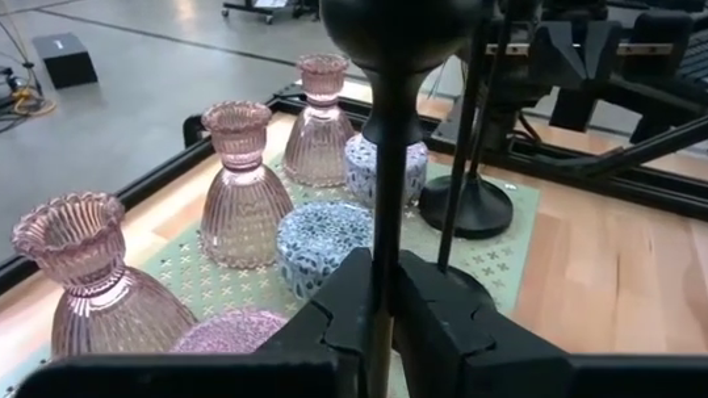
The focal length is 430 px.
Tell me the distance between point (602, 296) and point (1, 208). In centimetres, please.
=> 230.2 cm.
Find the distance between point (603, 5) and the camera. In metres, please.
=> 0.416 m.
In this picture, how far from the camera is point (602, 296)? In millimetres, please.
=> 454 mm.
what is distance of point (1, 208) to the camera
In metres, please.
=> 1.842 m.
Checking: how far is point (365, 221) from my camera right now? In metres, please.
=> 0.350 m.
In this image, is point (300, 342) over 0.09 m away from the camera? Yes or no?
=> No.
